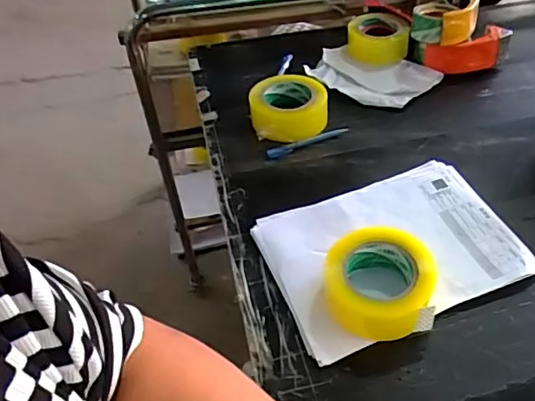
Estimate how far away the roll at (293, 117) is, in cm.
83.7
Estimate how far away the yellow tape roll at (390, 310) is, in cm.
59.6
